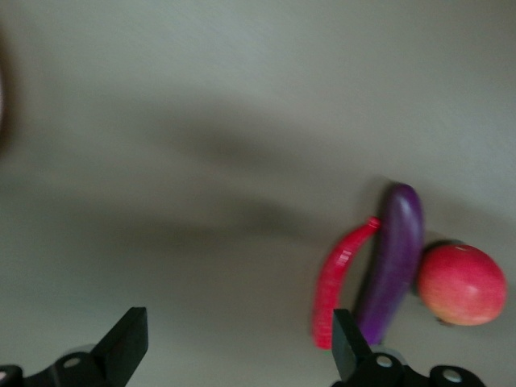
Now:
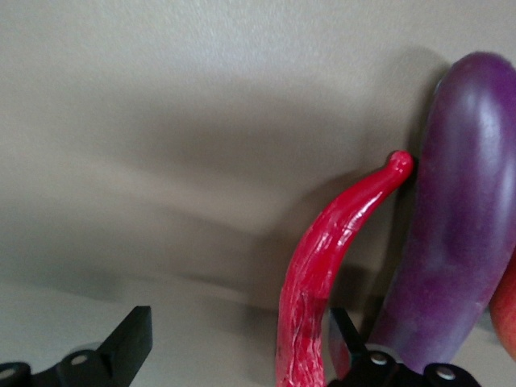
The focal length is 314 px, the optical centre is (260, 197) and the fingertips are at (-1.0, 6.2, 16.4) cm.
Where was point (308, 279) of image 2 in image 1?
[332, 276]
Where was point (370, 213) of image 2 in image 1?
[360, 245]
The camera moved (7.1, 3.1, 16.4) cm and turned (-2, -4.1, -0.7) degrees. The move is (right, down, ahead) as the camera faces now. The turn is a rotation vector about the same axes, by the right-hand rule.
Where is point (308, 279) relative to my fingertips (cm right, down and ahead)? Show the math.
Same point in image 1: (332, 276)
Lens distortion: small
Without the rotation = (332, 276) rotated by (2, 4.1, 0.7) degrees = (354, 267)
Parallax in x = 354 - 308 = 46 px
Pixels from centre = 354 - 260 = 94 px
Depth = (focal length * move right - pixels from centre * move ahead) / parallax = (314 * 7.1 - 94 * 16.4) / 46 = (2229.4 - 1541.6) / 46 = 687.8 / 46 = 15.0 cm
Right of the camera = (x - centre x) * depth / focal length = (308 - 260) * 15.0 / 314 = 2.3 cm
Down from the camera = (y - centre y) * depth / focal length = (279 - 197) * 15.0 / 314 = 3.9 cm
Offset = (right, down, depth) - fingertips = (2.3, 3.9, 15.0) - (-1.0, 6.2, 16.4) = (3.3, -2.3, -1.4) cm
Between the fingers? no
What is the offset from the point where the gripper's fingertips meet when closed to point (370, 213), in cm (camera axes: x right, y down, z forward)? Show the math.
Same point in image 1: (360, 245)
Lens distortion: small, but the parallax is too slight for a reliable depth
Depth: about 14.6 cm
Right of the camera = (x - centre x) * depth / focal length = (370 - 260) * 14.6 / 314 = 5.1 cm
Down from the camera = (y - centre y) * depth / focal length = (213 - 197) * 14.6 / 314 = 0.7 cm
Offset = (right, down, depth) - fingertips = (5.1, 0.7, 14.6) - (-1.0, 6.2, 16.4) = (6.1, -5.5, -1.8) cm
Between the fingers? no
